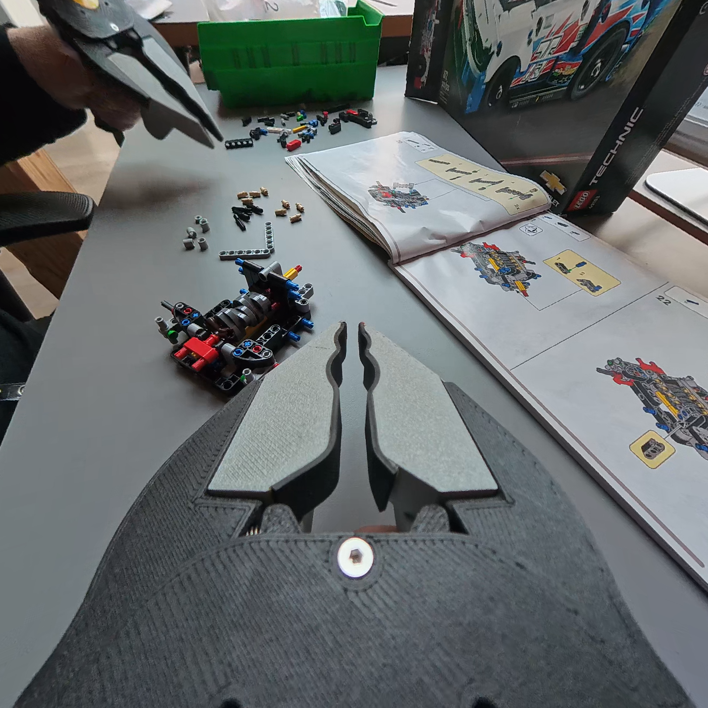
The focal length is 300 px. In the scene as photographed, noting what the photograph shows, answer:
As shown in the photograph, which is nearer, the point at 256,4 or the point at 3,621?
the point at 3,621

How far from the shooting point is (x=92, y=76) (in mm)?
297

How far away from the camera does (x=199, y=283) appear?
25.8 cm

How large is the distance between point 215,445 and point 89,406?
180 millimetres

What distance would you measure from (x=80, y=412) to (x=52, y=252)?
1.005 meters

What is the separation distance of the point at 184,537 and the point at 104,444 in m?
0.168

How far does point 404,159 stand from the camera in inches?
15.44

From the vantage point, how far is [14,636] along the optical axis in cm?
12.7

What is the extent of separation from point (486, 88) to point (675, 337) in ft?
1.283

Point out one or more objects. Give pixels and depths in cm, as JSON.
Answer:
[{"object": "black chair armrest", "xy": [42, 214], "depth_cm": 34.6}, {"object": "grey table", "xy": [88, 375], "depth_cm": 20.4}, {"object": "wooden floor", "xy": [31, 267], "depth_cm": 85.9}]

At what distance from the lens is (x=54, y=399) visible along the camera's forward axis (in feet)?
0.635

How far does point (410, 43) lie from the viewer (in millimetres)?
496

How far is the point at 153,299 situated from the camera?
248 millimetres

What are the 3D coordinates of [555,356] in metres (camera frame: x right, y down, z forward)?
(0.139, 0.002, 0.205)

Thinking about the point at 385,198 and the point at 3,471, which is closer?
the point at 3,471

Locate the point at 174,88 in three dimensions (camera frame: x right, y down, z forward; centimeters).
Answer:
(-19.4, -28.8, 32.2)

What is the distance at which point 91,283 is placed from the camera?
260 millimetres

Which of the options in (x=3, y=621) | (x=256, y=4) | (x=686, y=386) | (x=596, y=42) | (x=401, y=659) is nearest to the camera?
(x=401, y=659)
